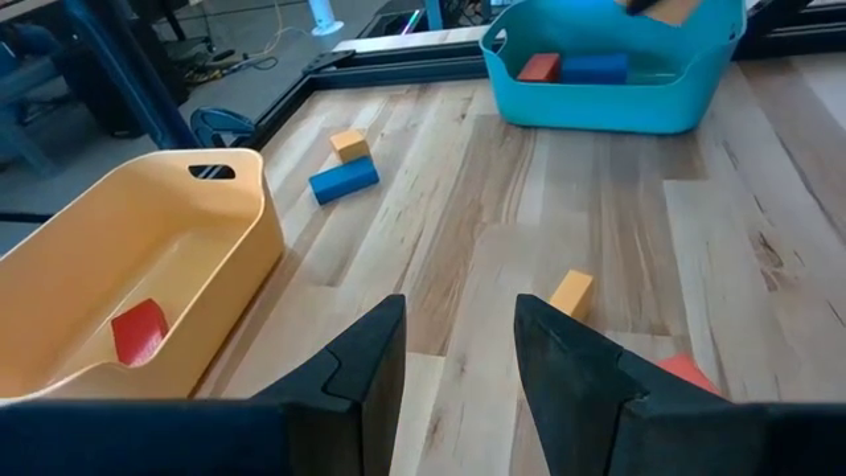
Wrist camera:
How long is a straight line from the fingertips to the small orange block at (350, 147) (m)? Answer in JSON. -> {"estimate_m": 0.322}
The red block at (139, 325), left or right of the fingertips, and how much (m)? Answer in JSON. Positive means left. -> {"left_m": 0.210}
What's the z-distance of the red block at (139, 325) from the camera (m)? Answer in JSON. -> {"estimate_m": 0.296}
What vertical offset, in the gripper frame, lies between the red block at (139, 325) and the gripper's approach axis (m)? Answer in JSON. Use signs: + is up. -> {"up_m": -0.101}
